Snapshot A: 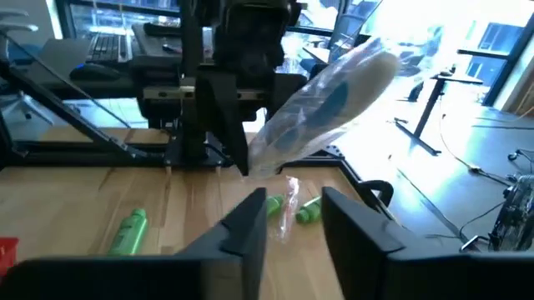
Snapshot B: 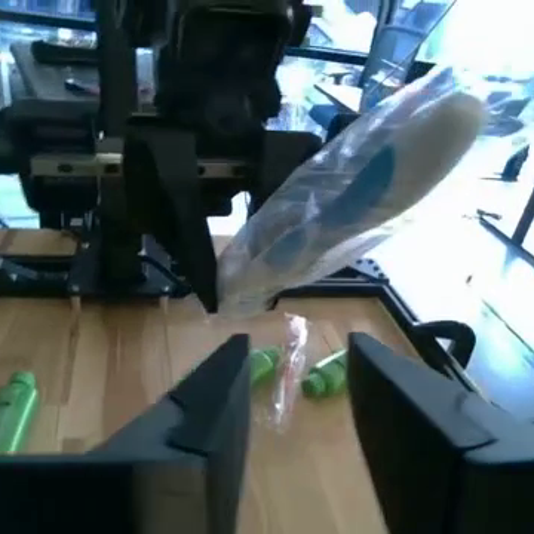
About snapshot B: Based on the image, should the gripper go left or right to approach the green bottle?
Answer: left
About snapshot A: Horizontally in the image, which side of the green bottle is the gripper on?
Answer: right
